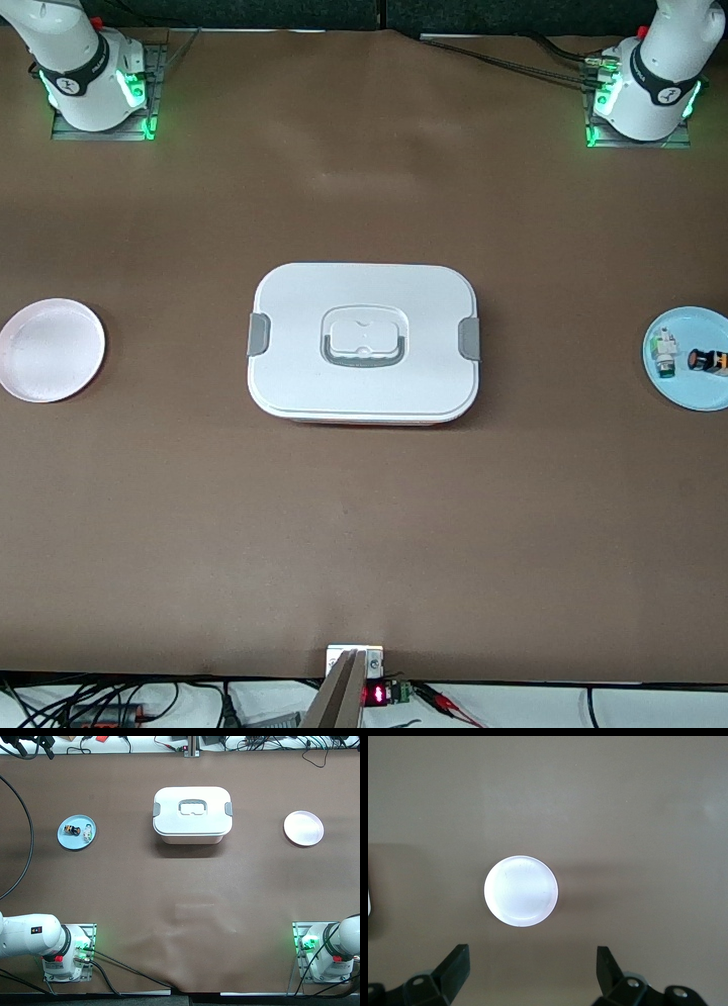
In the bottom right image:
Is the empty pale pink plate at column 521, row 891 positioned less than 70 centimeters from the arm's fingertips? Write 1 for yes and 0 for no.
1
